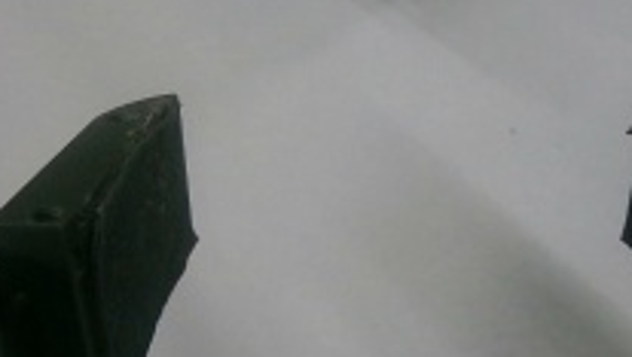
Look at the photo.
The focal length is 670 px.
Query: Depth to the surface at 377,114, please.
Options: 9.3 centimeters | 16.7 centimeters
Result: 16.7 centimeters
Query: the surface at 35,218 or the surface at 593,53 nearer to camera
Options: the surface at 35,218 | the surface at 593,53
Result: the surface at 35,218
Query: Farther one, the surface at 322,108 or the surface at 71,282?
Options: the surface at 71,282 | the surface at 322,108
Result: the surface at 322,108
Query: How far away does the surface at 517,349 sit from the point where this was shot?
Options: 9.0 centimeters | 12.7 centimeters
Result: 12.7 centimeters
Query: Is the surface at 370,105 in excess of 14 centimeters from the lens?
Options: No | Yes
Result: Yes
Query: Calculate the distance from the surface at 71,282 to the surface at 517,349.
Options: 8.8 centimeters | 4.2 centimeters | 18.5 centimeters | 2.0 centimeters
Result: 8.8 centimeters
